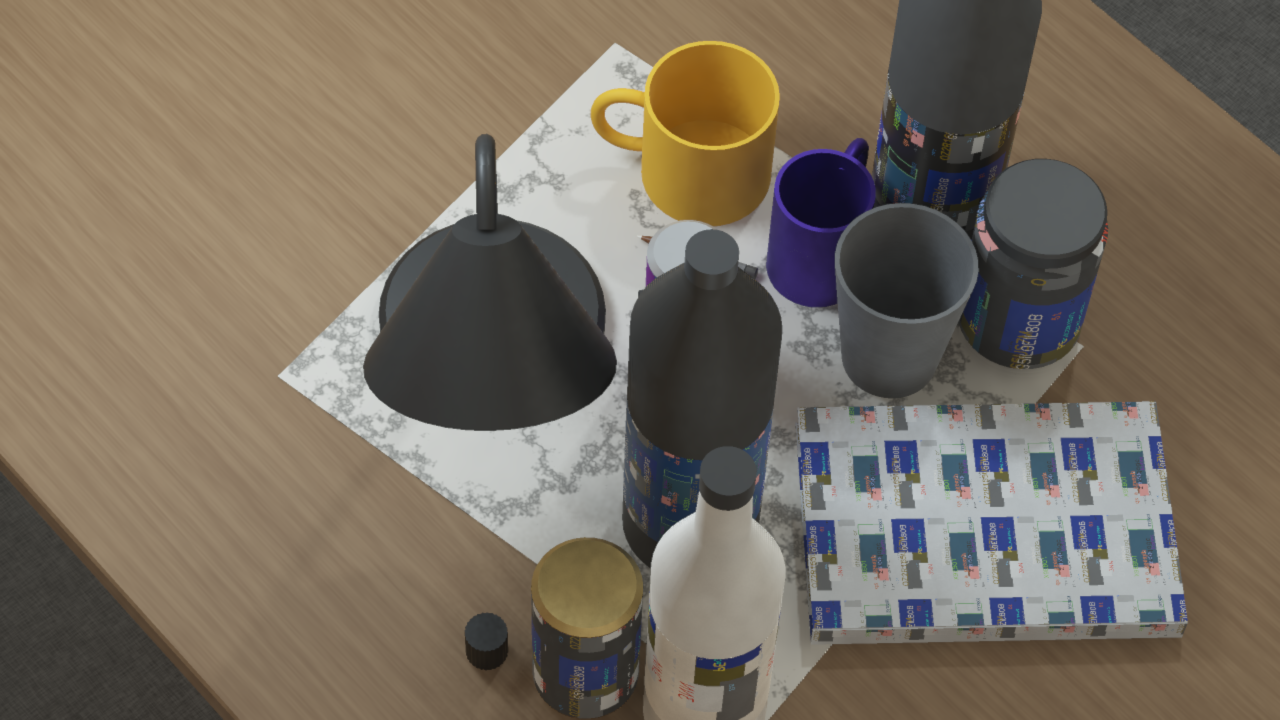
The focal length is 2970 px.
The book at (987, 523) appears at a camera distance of 1.9 meters.
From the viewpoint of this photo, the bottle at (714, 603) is 1.6 meters away.
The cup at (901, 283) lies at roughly 2.0 meters from the camera.
